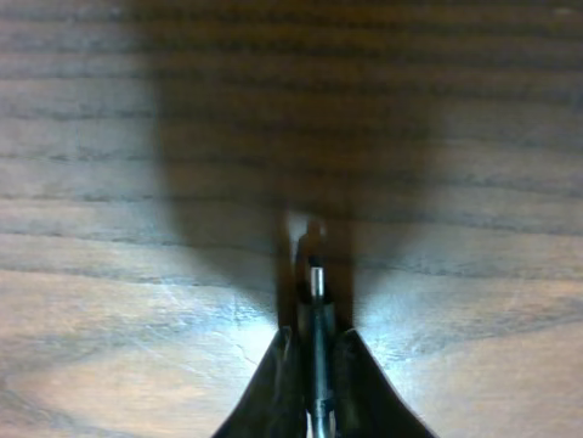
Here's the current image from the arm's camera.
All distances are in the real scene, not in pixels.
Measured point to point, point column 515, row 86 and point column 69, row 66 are 72 mm apart.
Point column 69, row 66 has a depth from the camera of 64 mm.
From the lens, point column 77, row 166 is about 73 mm away.
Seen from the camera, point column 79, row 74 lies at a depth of 64 mm.
